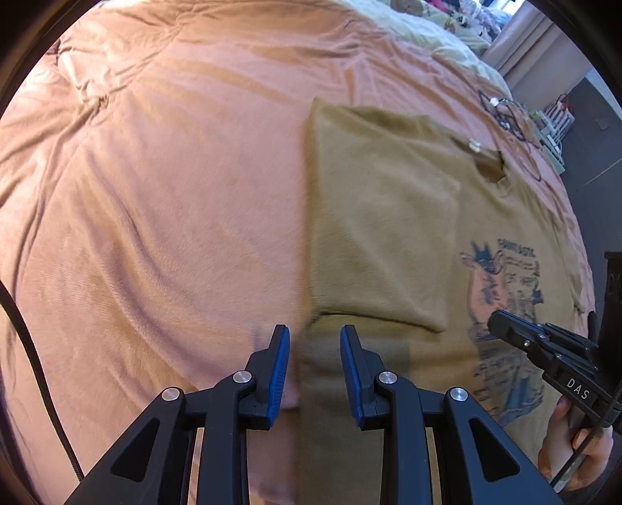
**which is deeper the spot at (408, 128) or the spot at (408, 363)
[a] the spot at (408, 363) [b] the spot at (408, 128)**
[b]

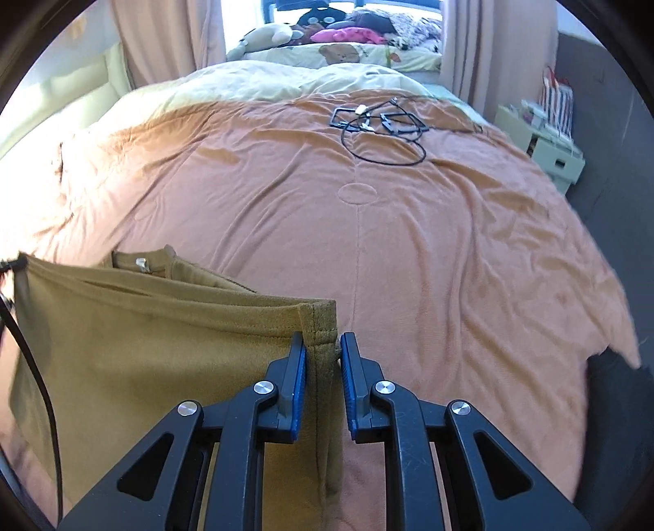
**which is deeper the spot at (172, 240) or the spot at (160, 324)
[a] the spot at (172, 240) [b] the spot at (160, 324)**
[a]

